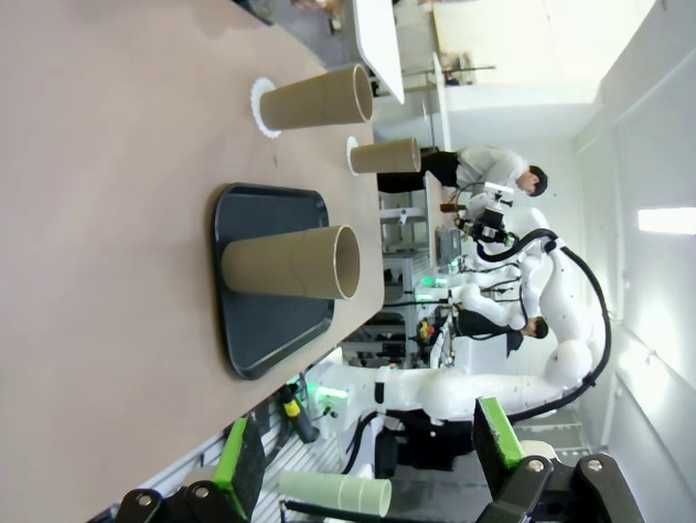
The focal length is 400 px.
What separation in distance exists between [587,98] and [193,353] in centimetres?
415.3

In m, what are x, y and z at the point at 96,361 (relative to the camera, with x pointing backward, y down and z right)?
(-0.306, 0.088, -0.231)

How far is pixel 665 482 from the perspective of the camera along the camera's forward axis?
2072 millimetres

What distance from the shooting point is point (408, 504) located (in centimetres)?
407.9

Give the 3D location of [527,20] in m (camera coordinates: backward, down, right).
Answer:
(-3.360, -2.560, 1.860)

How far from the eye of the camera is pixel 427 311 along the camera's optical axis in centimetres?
255.4

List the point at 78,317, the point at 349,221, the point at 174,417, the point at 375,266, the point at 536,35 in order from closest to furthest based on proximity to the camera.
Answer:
the point at 78,317 < the point at 174,417 < the point at 349,221 < the point at 375,266 < the point at 536,35

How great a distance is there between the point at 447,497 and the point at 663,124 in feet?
15.05

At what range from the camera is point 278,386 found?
612mm

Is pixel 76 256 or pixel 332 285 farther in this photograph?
pixel 332 285

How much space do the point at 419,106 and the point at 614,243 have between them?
2.46 metres

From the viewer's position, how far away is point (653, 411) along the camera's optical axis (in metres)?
2.50

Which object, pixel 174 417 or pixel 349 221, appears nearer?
pixel 174 417

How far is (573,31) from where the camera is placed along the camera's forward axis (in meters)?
3.21

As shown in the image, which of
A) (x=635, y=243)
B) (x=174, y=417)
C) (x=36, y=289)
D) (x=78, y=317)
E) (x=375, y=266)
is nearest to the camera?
(x=36, y=289)

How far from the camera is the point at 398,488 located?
4346 millimetres

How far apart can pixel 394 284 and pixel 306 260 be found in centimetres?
228.6

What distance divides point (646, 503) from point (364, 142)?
3.69 meters

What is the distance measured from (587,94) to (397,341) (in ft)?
10.08

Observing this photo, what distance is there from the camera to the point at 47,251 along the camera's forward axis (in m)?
0.26

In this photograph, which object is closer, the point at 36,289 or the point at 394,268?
the point at 36,289

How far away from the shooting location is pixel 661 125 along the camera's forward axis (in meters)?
2.40

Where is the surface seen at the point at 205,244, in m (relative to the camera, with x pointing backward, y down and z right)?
(-0.466, -0.022, -0.174)
